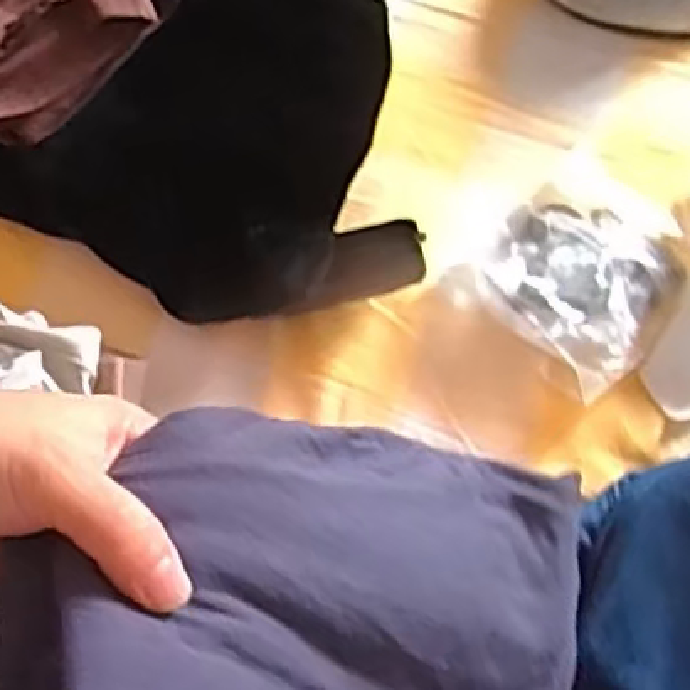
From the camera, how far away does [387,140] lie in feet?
2.093

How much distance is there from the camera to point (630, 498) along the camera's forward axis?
54.7cm

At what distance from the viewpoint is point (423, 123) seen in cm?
64.7

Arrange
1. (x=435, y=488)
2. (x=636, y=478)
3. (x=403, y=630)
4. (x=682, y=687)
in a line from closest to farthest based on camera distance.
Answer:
1. (x=403, y=630)
2. (x=435, y=488)
3. (x=682, y=687)
4. (x=636, y=478)

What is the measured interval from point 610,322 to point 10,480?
15.51 inches

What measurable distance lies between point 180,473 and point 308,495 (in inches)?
1.83

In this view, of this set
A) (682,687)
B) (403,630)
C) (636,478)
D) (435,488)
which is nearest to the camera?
(403,630)

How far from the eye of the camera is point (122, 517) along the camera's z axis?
0.289 meters

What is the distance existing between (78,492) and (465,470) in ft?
0.586

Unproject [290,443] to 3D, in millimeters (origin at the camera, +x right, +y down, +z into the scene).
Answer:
(-20, 33, 348)

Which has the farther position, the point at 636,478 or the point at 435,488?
the point at 636,478

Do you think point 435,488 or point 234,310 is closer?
point 435,488

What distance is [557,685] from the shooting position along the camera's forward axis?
398 millimetres

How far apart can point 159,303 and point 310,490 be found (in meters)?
0.260

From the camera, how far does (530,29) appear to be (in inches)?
26.66

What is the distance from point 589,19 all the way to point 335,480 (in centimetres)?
44.6

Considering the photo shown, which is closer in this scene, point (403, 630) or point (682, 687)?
point (403, 630)

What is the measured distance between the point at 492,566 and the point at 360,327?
0.749 feet

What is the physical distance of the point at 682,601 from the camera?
51.3 centimetres

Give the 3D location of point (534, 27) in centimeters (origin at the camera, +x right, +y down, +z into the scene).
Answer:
(12.3, -21.1, 67.7)

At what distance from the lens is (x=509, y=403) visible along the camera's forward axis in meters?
0.588

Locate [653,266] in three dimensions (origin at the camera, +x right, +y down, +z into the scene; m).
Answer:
(0.177, -0.047, 0.619)

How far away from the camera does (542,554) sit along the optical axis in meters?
0.410
